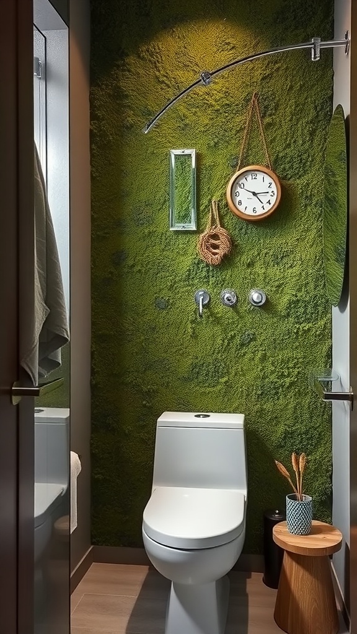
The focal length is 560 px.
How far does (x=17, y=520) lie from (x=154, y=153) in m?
1.98

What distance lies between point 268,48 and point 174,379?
5.29ft

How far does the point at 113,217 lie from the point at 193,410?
102cm

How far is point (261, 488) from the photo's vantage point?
2.66 m

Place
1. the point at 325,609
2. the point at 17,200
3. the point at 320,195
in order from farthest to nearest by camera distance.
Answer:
the point at 320,195 → the point at 325,609 → the point at 17,200

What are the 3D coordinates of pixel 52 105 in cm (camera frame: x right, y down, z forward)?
(-32, -53, 141)

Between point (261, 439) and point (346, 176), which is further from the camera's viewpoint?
point (261, 439)

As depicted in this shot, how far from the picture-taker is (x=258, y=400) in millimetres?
2652

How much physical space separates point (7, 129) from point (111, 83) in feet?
5.82

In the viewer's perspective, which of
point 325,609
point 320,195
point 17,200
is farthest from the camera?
point 320,195

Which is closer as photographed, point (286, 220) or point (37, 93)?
point (37, 93)

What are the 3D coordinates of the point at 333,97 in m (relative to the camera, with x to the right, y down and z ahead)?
(0.70, -1.00, 2.56)

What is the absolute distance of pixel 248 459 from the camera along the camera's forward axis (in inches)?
105

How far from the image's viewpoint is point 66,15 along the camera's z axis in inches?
57.7

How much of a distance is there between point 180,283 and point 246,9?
1.31m

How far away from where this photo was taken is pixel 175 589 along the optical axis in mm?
2088

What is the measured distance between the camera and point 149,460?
8.97 feet

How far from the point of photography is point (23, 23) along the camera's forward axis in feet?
3.91

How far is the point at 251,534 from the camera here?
2.66m

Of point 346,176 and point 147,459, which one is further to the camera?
point 147,459

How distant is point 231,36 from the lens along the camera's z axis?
2631 mm

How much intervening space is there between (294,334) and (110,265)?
3.11ft

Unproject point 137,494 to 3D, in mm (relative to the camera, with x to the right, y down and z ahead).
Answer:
(-198, 867, 2742)
